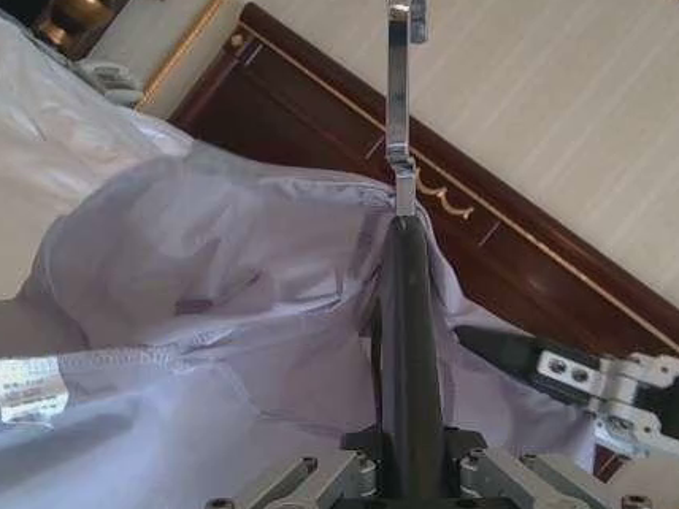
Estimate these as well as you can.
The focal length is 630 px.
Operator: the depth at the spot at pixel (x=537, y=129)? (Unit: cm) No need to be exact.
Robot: 197 centimeters.
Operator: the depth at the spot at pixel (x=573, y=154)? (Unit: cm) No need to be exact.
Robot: 191 centimeters.
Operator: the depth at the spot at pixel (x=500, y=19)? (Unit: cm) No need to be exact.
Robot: 209 centimeters.
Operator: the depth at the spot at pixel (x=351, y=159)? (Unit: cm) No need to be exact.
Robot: 212 centimeters.
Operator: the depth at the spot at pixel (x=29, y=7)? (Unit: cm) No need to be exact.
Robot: 335 centimeters.
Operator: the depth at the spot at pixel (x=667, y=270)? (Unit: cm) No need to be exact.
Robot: 175 centimeters.
